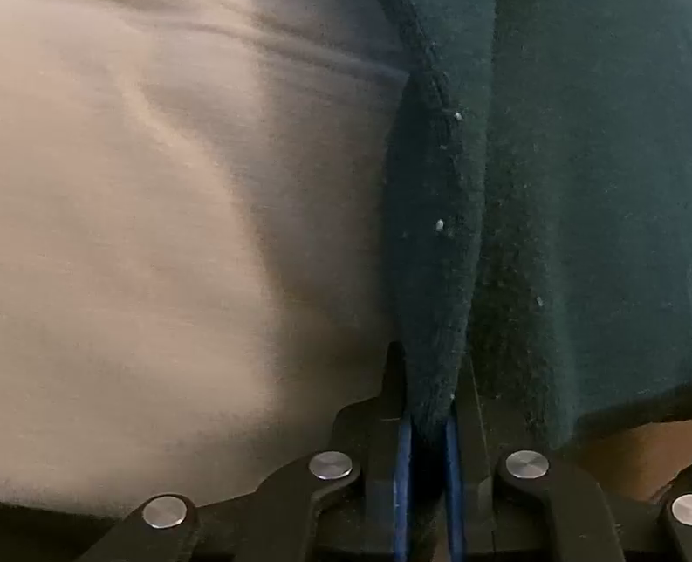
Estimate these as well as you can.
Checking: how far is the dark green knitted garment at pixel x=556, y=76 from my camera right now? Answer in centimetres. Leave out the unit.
13.1
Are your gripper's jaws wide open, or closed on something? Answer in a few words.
Closed on some fabric.
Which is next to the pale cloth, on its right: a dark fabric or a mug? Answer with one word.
Fabric
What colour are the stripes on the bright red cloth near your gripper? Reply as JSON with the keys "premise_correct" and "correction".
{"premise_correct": false, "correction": "There is no bright red striped cloth; the cloths by the gripper are plain, one dark green and one pale beige."}
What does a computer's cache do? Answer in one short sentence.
It keeps frequently used data close at hand so it can be accessed faster.
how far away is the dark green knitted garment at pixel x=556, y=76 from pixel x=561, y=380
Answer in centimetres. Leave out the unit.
8.1
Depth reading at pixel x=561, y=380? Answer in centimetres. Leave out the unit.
11.8
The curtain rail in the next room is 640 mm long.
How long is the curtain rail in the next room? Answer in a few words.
640 mm
